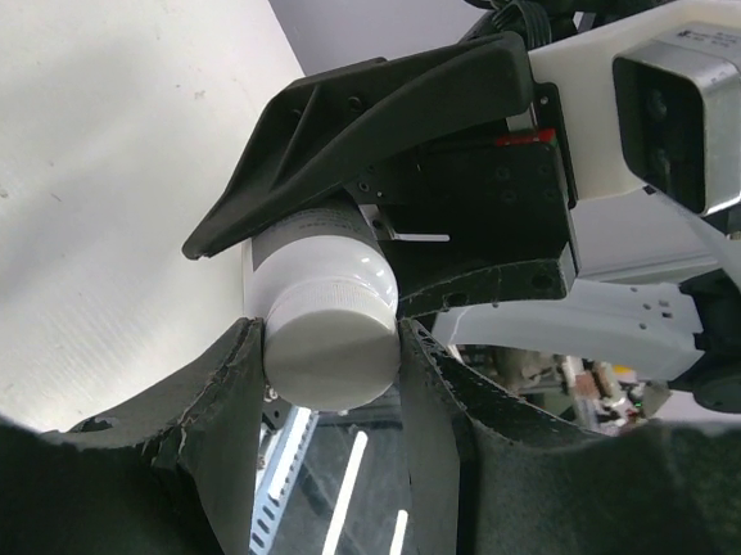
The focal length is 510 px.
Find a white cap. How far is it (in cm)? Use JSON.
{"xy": [330, 333], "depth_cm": 13.2}
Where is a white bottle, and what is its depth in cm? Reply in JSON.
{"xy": [320, 280], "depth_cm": 14.0}
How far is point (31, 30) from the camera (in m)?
0.297
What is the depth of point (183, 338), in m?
0.353
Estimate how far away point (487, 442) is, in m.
0.060
